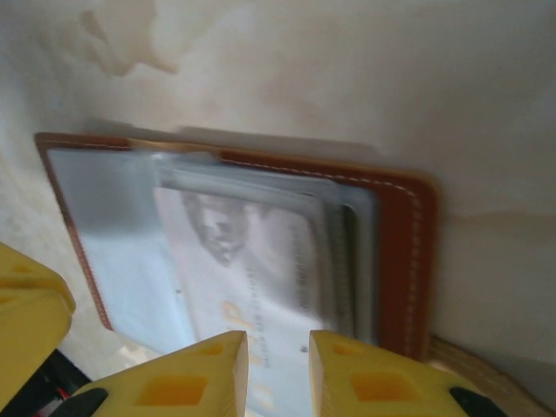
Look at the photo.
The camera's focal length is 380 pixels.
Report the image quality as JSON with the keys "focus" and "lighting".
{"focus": "soft and blurry", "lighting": "dim and uneven"}
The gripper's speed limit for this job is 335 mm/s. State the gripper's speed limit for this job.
335 mm/s
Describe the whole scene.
An open brown card holder with pale stitching and clear sleeves lies on a mottled cream surface, with a card showing a printed face inside. Yellow gripper fingers reach in from the bottom and left edges. Part of a brown, rounded object shows at the lower right.
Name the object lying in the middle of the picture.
It is an open brown card holder with clear plastic sleeves.
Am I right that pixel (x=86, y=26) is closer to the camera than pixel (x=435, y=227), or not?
no
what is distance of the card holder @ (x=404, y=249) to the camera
79 millimetres
